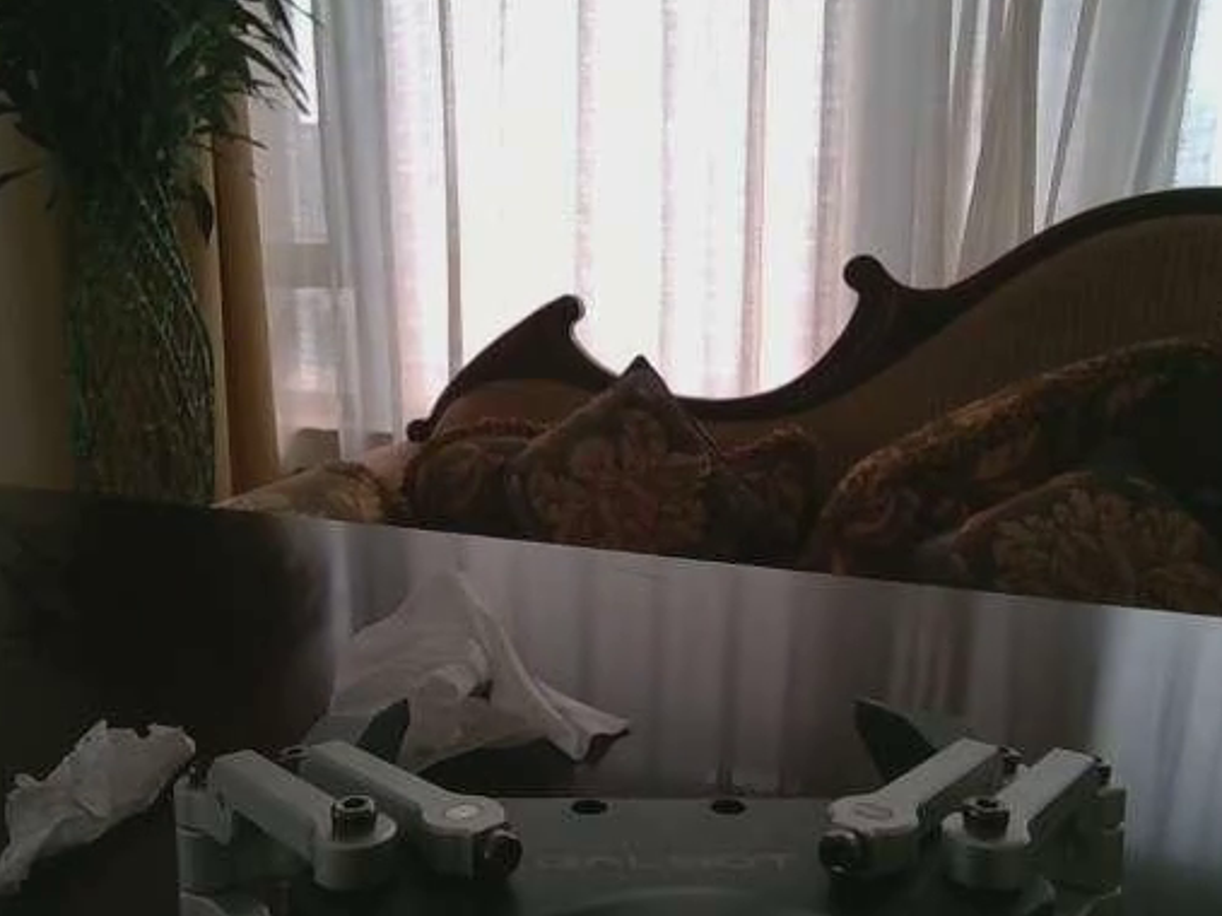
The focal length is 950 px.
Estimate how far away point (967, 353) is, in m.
1.554
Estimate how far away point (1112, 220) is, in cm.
147.2
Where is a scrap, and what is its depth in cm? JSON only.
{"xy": [83, 791], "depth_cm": 27.2}
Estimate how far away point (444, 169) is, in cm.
245.6
